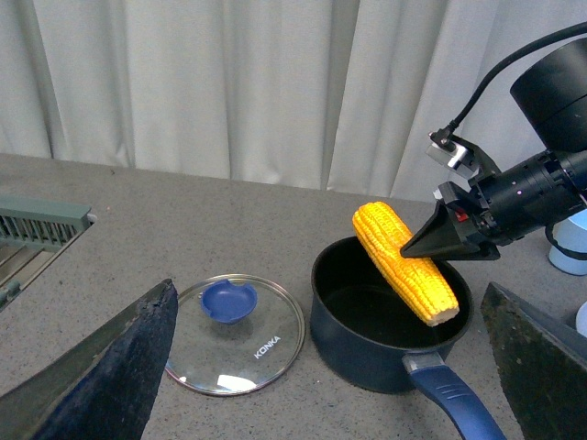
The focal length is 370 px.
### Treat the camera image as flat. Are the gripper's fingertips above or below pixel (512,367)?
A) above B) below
A)

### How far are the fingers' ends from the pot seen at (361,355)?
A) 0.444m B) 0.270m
B)

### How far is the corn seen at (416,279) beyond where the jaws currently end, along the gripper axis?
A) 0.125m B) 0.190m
B)

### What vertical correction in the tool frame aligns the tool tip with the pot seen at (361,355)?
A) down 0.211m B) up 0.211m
A)

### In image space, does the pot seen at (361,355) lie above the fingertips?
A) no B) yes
A)

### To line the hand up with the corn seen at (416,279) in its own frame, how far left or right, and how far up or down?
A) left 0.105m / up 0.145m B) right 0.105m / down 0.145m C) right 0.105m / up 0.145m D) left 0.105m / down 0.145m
B)

